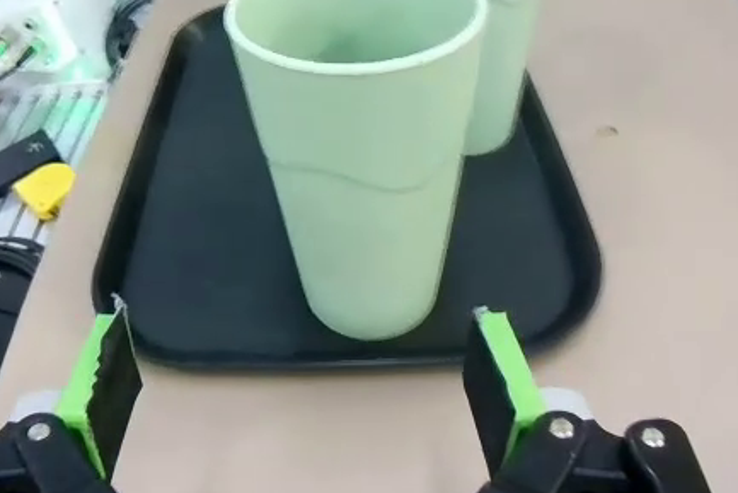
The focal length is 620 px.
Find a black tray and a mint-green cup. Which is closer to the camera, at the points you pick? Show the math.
Black tray: at (196, 258), depth ≈ 32.7 cm
Mint-green cup: at (357, 38), depth ≈ 25.0 cm
Compare the depths: 25.0 < 32.7
Closer to the camera: mint-green cup
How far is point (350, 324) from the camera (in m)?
0.274
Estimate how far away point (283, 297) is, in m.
0.302
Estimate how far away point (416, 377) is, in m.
0.268
